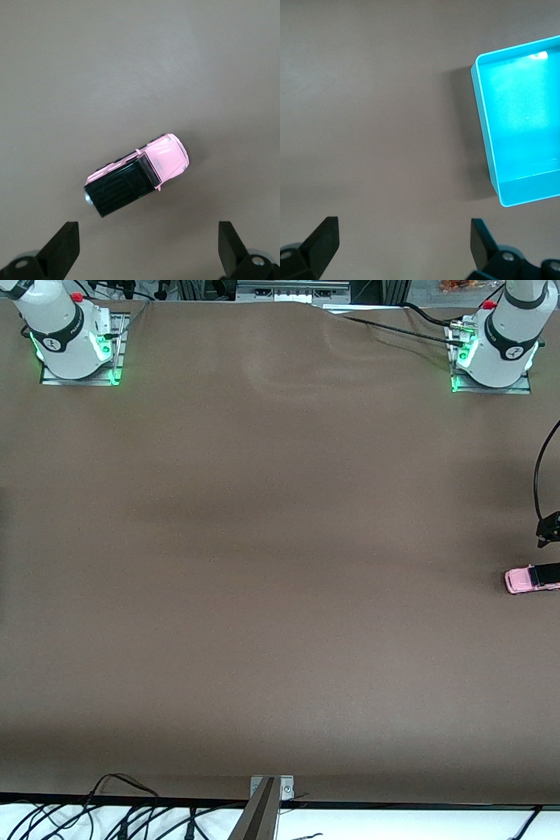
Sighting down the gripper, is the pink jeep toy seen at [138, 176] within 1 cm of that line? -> No
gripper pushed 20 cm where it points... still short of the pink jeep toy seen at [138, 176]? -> No
